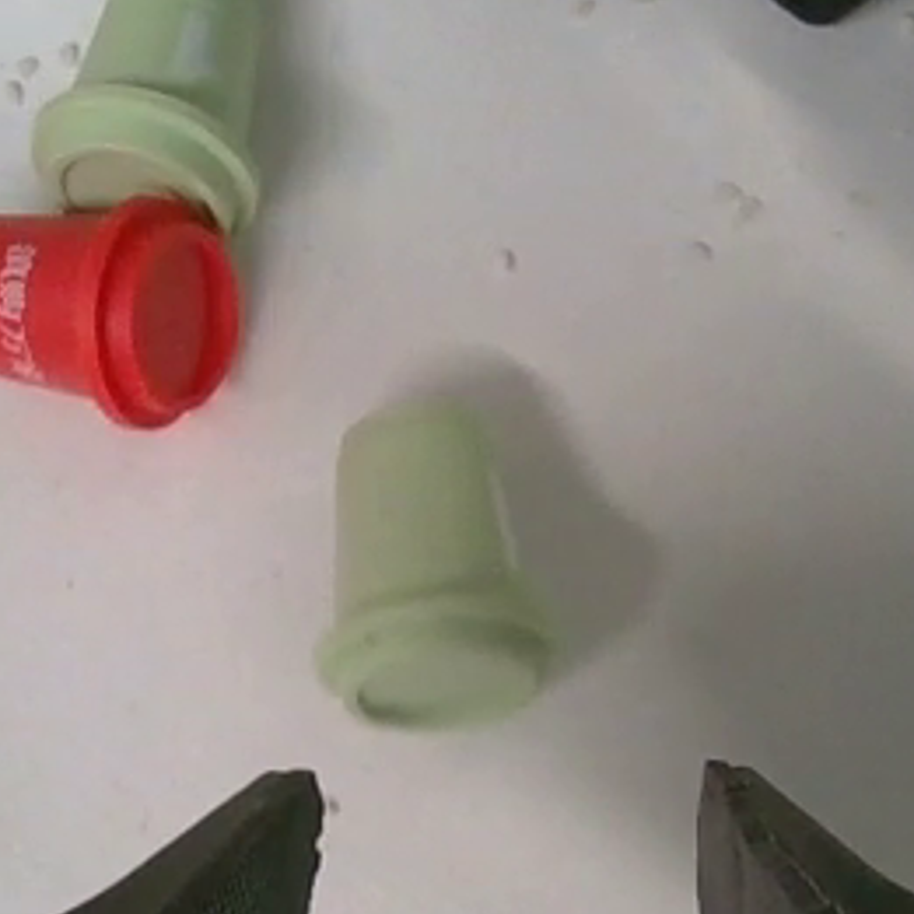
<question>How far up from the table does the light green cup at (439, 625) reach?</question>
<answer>About 3.3 cm</answer>
